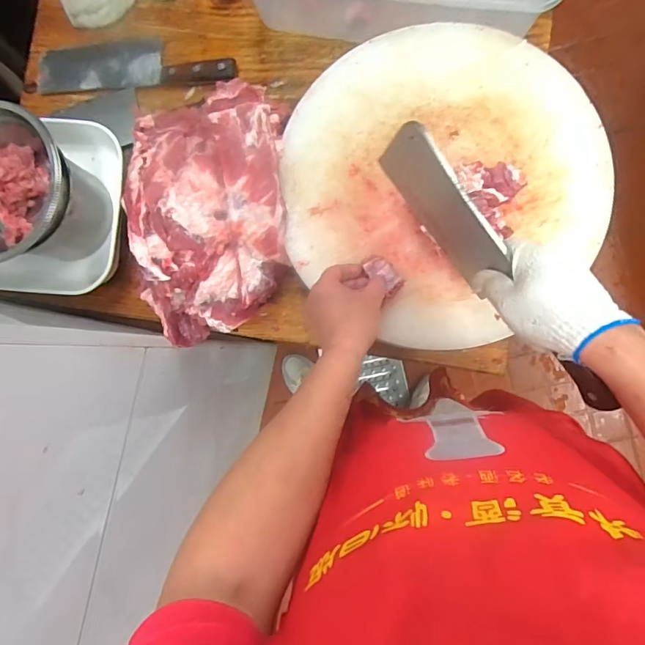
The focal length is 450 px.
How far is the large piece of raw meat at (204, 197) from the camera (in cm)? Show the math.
Edges: (221, 82), (221, 332)
Physical size ≈ 32.8 cm
Size in pixels = 332 − 82 = 250 px
Distance from the camera = focal length × physical size / size in pixels = 450 × 32.8 / 250 = 59.0 cm
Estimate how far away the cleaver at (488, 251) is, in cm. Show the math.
Edges: (400, 129), (598, 410)
Physical size ≈ 35.5 cm
Size in pixels = √((598 − 400)² + (410 − 129)²) = 344 px
Distance from the camera = focal length × physical size / size in pixels = 450 × 35.5 / 344 = 46.4 cm
